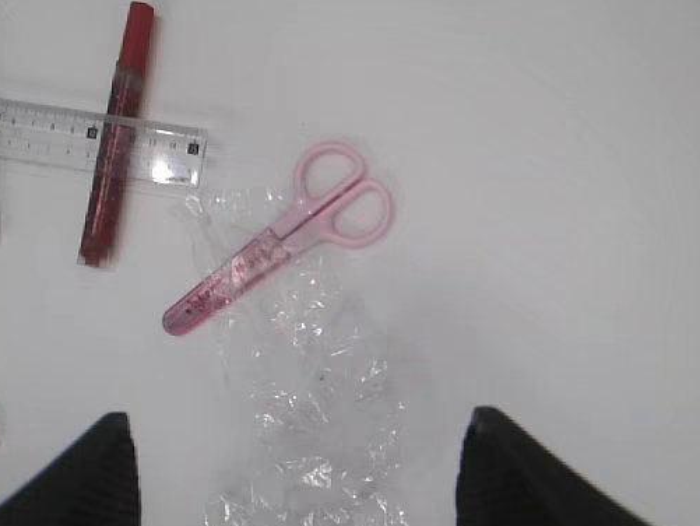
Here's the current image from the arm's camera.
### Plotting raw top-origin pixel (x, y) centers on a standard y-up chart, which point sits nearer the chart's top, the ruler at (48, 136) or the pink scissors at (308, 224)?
the pink scissors

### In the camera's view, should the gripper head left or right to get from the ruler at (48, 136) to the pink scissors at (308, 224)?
right

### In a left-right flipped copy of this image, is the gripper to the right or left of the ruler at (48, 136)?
left

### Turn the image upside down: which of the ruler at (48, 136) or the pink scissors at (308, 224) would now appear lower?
the ruler

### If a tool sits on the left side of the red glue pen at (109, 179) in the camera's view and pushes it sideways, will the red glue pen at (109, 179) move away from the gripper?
no

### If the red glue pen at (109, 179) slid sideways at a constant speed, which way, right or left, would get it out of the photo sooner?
left

